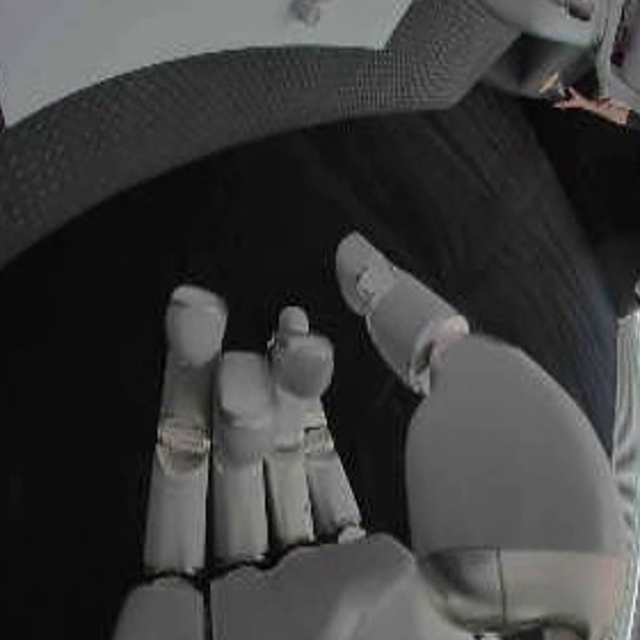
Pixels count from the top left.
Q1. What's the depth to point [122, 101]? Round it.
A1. 20 centimeters

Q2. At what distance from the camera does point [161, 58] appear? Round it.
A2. 19 centimeters

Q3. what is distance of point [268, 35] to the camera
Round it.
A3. 24 centimeters

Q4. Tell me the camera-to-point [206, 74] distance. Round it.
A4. 24 centimeters

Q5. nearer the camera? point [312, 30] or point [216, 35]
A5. Point [216, 35]

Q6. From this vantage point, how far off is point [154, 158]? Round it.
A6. 28 centimeters

